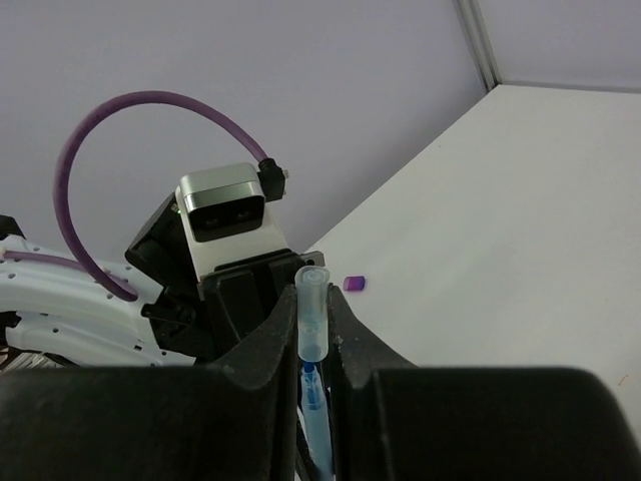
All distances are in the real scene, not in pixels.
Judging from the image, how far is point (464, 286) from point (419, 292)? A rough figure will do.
Roughly 6 centimeters.
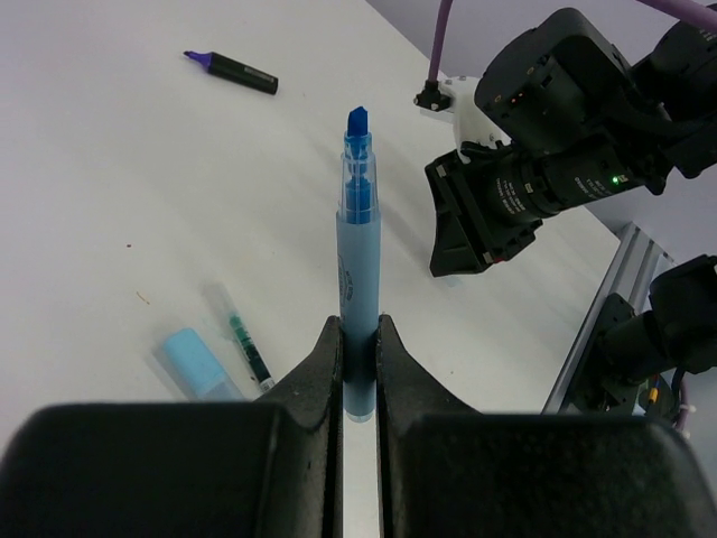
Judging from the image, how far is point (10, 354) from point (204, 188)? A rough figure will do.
Roughly 19 centimeters.
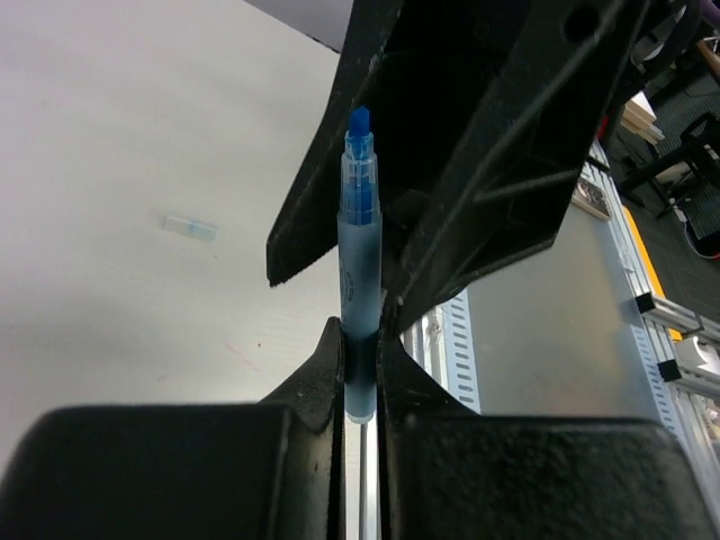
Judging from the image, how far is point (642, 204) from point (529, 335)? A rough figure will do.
Roughly 349 centimeters.
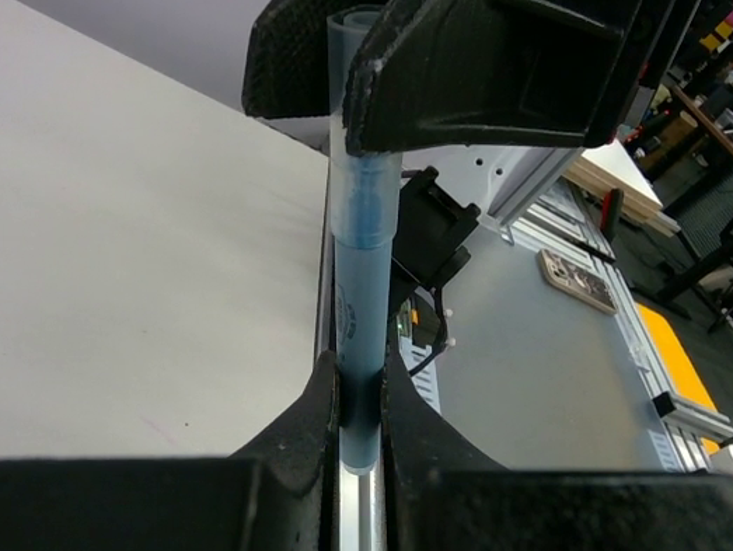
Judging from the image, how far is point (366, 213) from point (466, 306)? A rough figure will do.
Roughly 58 centimeters.
